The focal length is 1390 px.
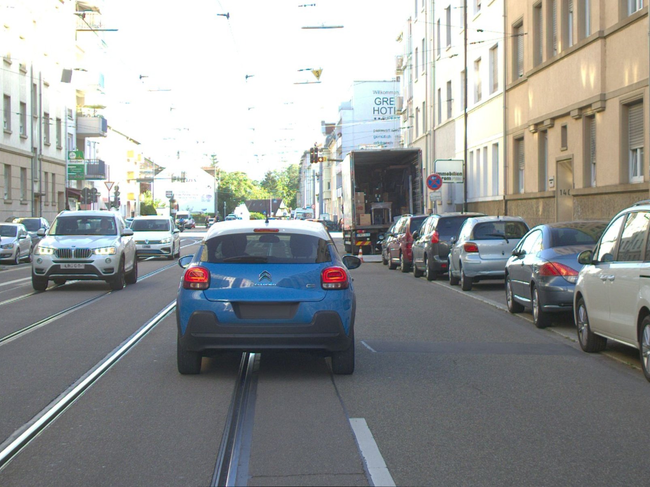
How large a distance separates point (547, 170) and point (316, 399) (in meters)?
29.2

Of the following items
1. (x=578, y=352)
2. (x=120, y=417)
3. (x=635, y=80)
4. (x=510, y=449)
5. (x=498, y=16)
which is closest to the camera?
(x=510, y=449)

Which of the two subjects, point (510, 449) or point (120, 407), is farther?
point (120, 407)

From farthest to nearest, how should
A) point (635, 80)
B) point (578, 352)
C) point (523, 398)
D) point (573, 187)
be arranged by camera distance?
point (573, 187) > point (635, 80) > point (578, 352) > point (523, 398)

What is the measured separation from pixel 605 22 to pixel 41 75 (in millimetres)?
43732

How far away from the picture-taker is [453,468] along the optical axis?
343 inches

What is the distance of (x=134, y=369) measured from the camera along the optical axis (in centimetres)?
1395

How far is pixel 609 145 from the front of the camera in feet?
106

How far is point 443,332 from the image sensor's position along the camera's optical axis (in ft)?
61.4

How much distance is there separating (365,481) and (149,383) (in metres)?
4.91

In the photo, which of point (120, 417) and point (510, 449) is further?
point (120, 417)

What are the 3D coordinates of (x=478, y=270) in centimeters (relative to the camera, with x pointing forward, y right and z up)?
(2817, 311, -55)

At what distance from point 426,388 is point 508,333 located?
246 inches

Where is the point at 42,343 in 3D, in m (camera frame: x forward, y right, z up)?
(16.68, -3.40, -1.19)

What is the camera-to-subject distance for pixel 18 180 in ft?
210

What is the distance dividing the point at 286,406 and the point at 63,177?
67413 millimetres

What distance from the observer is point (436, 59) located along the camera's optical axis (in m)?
70.9

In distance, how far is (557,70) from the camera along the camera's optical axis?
3793 cm

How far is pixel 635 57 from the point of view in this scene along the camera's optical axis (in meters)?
30.0

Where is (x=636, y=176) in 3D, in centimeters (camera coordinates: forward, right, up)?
(3008, 670, 143)

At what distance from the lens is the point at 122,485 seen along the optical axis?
26.5 feet

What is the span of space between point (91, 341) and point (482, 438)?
7.94 m

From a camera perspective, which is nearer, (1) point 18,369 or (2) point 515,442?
(2) point 515,442
